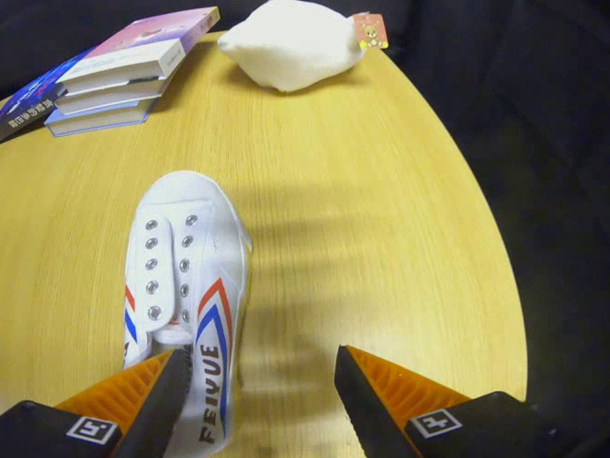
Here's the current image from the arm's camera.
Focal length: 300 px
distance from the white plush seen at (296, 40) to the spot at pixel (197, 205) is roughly 23.4 cm
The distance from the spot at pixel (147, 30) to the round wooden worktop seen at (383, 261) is 47.0 cm.
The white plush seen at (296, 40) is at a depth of 26.8 cm.
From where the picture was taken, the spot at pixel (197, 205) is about 21.4 cm away.
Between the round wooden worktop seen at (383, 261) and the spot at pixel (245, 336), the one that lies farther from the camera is the round wooden worktop seen at (383, 261).
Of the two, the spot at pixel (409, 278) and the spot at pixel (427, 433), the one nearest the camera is the spot at pixel (427, 433).
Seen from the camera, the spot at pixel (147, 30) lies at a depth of 30.6 cm.
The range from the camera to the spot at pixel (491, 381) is 17.2 cm.
